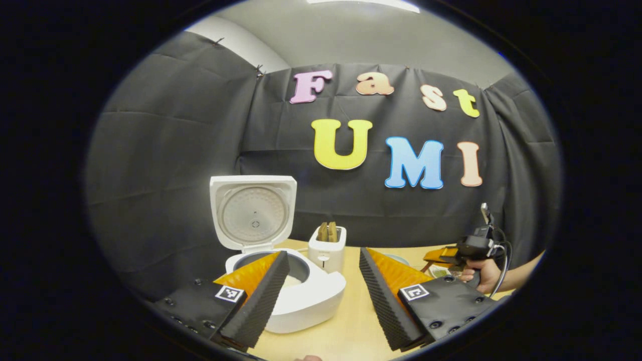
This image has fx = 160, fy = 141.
[request] Say the depth of the white toaster at (x=327, y=247). Report lengths in metres.
[reply] Around 0.558 metres
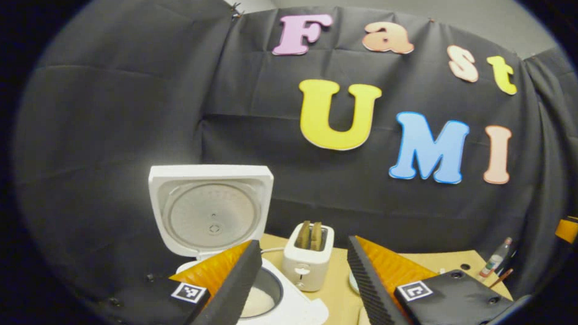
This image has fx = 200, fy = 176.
[request] Say the depth of the spot at (x=454, y=165). Report lengths in metres.
[reply] Around 0.650 metres
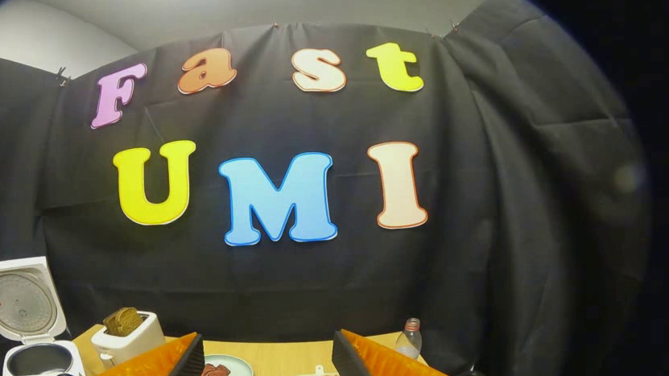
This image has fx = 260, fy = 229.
[request] Say the depth of the spot at (x=245, y=53). Report lengths in metres.
[reply] Around 0.826 metres
